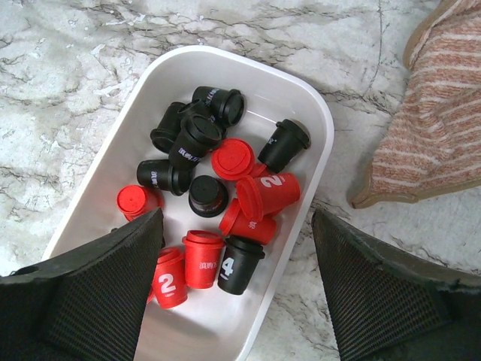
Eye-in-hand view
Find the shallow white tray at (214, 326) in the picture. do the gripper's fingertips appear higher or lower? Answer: higher
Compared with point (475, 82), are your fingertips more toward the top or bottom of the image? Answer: bottom
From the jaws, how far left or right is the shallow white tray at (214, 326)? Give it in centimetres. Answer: left 1.9
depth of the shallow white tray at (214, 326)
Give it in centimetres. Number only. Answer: 26.0
